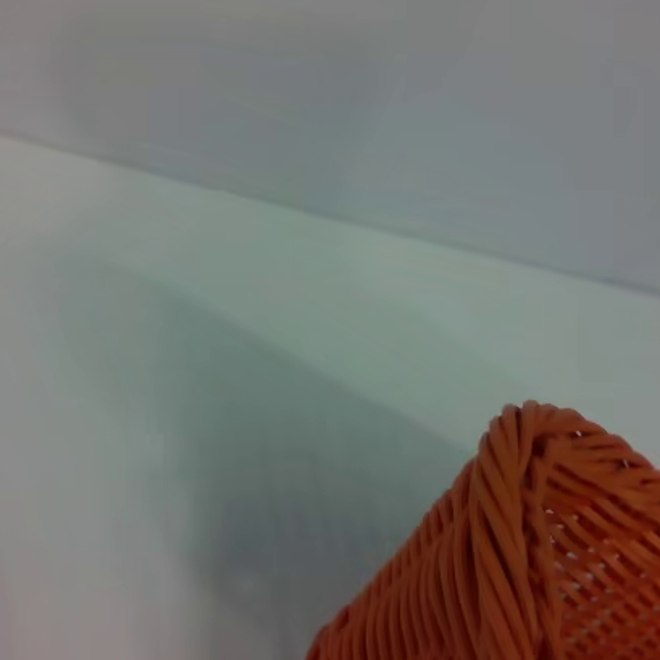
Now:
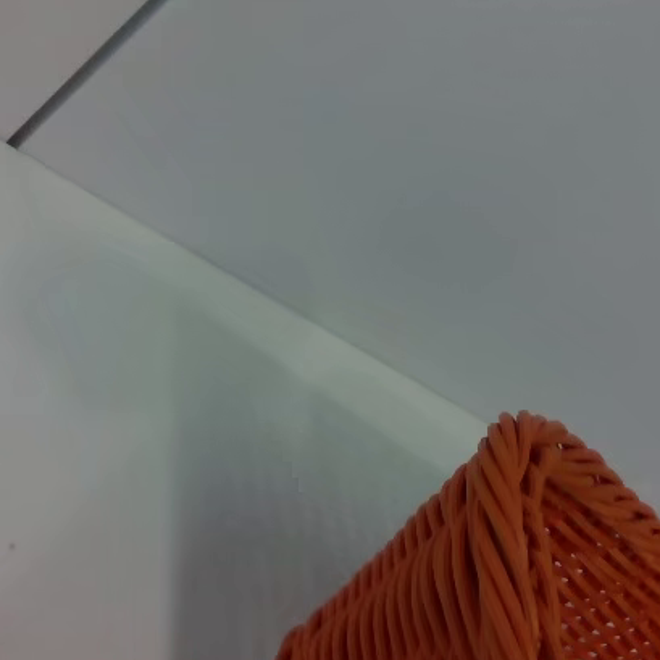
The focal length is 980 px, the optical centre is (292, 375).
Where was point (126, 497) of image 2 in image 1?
[81, 448]
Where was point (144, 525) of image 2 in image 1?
[105, 470]
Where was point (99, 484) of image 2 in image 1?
[49, 444]
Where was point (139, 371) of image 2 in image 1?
[72, 312]
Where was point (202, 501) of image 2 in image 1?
[163, 427]
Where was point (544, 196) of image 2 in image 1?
[462, 22]
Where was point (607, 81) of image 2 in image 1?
out of view
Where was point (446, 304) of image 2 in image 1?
[390, 149]
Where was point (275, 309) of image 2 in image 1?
[213, 195]
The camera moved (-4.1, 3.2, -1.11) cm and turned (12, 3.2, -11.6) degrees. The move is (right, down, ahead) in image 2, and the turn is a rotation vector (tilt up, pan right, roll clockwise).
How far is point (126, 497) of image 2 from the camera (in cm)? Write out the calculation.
Match in image 1: (81, 448)
Lens distortion: small
Without the rotation = (81, 448) rotated by (-12, -3.2, 11.6) degrees = (-17, 609)
Shift in x = -17 - 126 = -143 px
Pixels from centre = -17 - 292 = -309 px
Depth = (focal length * move right - pixels from centre * move ahead) / shift = (980 * (-4.1) - (-309) * (-1.11)) / (-143) = (-4018 - 342.99) / (-143) = -4360.99 / (-143) = 30.5 cm
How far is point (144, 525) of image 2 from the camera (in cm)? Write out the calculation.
Match in image 1: (105, 470)
Lens distortion: small
Without the rotation = (105, 470) rotated by (-12, -3.2, 11.6) degrees = (2, 638)
Shift in x = 2 - 144 = -142 px
Pixels from centre = 2 - 292 = -290 px
Depth = (focal length * move right - pixels from centre * move ahead) / shift = (980 * (-4.1) - (-290) * (-1.11)) / (-142) = (-4018 - 321.9) / (-142) = -4339.9 / (-142) = 30.6 cm
